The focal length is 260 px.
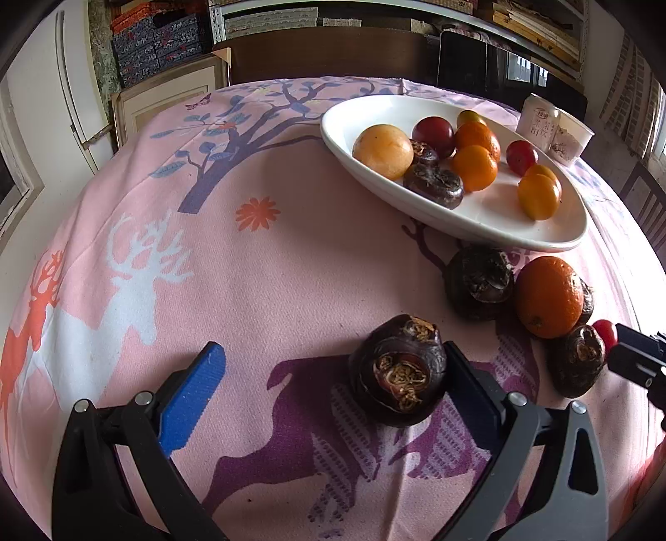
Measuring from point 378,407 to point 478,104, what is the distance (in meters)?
0.565

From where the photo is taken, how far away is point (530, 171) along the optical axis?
0.534ft

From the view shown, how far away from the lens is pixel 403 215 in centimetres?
16.4

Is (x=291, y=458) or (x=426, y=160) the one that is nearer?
(x=291, y=458)

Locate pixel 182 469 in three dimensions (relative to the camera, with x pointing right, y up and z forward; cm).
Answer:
(-6.7, -8.9, 7.6)

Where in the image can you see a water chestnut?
[398,371]

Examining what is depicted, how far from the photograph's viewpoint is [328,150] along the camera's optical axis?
21.4cm

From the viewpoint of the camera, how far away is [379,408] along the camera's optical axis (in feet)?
0.276

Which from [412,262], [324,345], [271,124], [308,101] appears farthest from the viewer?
[308,101]

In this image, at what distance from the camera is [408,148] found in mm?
142

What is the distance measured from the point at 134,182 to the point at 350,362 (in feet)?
0.881

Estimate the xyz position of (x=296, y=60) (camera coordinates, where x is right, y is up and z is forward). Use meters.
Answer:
(-0.132, 0.871, 0.769)

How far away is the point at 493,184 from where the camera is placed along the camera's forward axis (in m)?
0.184

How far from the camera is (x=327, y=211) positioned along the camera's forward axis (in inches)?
6.57

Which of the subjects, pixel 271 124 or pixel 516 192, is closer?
pixel 516 192

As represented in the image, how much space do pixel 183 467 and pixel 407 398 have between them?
0.104m

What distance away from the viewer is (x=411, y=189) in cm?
14.2

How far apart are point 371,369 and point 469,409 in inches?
1.64
